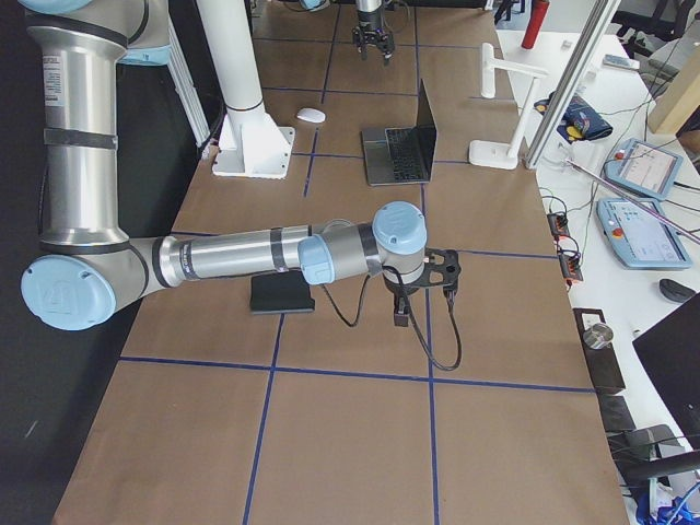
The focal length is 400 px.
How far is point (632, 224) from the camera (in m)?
1.418
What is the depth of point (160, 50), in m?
0.669
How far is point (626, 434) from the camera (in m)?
1.020
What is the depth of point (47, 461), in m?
0.946
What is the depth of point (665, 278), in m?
1.288
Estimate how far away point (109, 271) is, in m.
0.591
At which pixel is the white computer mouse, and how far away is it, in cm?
(304, 114), 159.7 cm
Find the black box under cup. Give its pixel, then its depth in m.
(605, 372), 1.057 m
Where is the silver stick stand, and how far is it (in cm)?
(641, 203), 142.6 cm
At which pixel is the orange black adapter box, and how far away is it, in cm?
(559, 224), 138.0 cm
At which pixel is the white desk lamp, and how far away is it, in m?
(482, 153), 1.453 m
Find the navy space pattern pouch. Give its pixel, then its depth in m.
(581, 120), 1.723 m
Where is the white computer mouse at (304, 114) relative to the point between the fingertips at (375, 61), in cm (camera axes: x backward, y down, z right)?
-24.6, 8.9, -26.5
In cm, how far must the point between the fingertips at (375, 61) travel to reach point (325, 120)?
31.8
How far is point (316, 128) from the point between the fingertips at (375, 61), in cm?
34.0
